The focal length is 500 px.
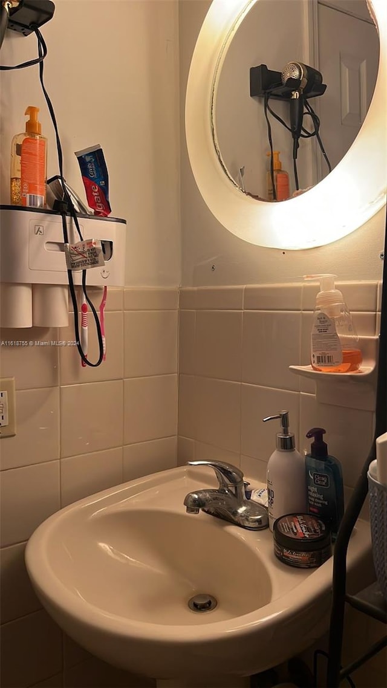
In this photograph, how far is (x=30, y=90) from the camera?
1037 mm

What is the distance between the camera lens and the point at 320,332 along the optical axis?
0.88 meters

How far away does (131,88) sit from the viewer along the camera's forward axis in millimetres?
1198

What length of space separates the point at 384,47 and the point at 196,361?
2.43 ft

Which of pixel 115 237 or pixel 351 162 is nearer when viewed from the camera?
pixel 351 162

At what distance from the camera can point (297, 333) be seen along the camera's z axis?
101cm

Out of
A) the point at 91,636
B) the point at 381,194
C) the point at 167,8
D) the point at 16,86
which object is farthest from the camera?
the point at 167,8

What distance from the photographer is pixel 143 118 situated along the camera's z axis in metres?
1.22

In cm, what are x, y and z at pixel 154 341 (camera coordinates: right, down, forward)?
(-10, -1, 124)

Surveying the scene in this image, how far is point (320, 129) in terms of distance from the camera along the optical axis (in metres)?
0.94

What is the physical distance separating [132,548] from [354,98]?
3.18ft

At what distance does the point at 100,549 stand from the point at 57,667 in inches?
12.9

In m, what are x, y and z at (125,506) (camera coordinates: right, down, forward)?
(-0.15, 0.35, 1.08)

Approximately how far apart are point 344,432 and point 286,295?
29 cm

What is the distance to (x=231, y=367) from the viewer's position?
1152 millimetres

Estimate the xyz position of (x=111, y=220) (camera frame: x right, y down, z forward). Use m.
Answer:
(-0.17, -0.26, 1.07)

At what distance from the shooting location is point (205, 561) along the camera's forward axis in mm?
1005

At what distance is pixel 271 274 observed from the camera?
3.50 feet

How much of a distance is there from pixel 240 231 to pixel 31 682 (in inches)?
42.0

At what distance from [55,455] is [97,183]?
0.59 meters

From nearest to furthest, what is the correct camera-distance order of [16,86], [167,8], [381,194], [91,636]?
[91,636] < [381,194] < [16,86] < [167,8]

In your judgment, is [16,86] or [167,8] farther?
[167,8]

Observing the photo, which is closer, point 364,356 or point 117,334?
point 364,356
